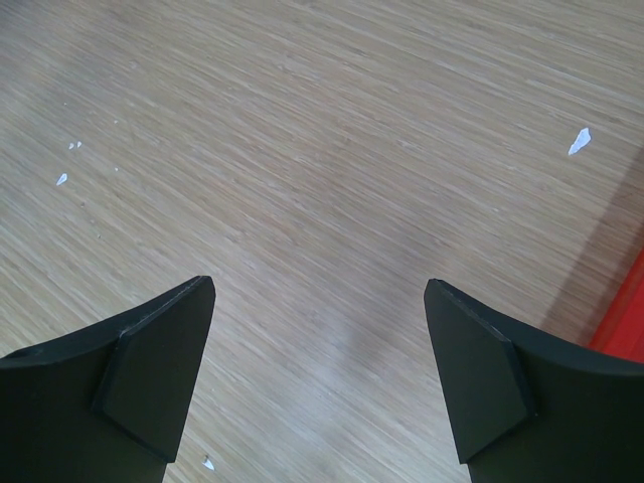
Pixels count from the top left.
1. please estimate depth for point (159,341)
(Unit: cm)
About 10.2 cm from the camera.
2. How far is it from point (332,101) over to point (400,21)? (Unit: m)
Estimated: 0.110 m.
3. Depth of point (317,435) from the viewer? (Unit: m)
0.334 m, roughly.
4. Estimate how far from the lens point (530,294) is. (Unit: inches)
It's about 12.7 in away.
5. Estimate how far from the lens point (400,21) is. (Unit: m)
Maybe 0.403 m.
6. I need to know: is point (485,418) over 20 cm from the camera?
no
